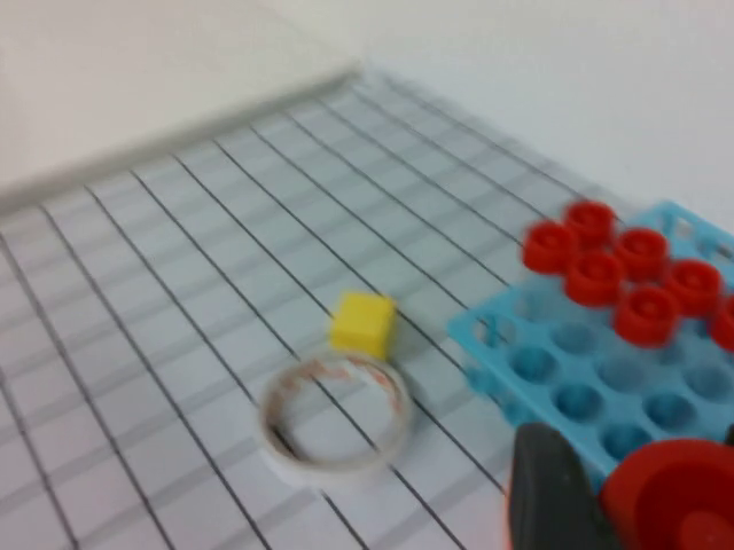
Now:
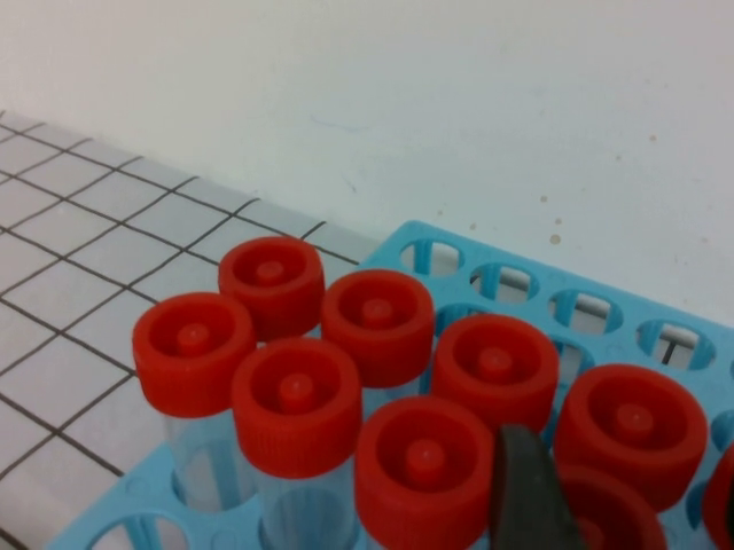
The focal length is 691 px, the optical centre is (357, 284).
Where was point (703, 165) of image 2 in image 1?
out of view
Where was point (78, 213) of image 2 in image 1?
[439, 154]
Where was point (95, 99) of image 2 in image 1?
[459, 75]
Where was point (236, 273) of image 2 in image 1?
[573, 217]
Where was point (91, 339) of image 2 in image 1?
[448, 235]
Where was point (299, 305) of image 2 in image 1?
[599, 237]
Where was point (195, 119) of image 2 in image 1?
[528, 102]
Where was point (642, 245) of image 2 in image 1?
out of view
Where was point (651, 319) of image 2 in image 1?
out of view
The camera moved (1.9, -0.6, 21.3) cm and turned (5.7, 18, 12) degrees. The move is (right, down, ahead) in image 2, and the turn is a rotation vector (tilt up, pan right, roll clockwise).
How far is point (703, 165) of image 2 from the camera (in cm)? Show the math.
Same point in image 1: out of view, so can't triangulate
Depth ≈ 25.3 cm
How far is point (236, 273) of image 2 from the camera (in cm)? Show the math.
Same point in image 1: (573, 217)
Lens distortion: small
With the camera's turn undone = (573, 217) rotated by (-5.7, -18, -12) degrees = (339, 268)
Disparity in x = 339 − 236 = 103 px
Pixels from centre = 339 − 357 = -18 px
Depth = (focal length × move right − pixels from centre × move ahead) / disparity = (691 × 1.9 − (-18) × 21.3) / 103 = (1312.9 − (-383.4)) / 103 = 1696.3 / 103 = 16.5 cm
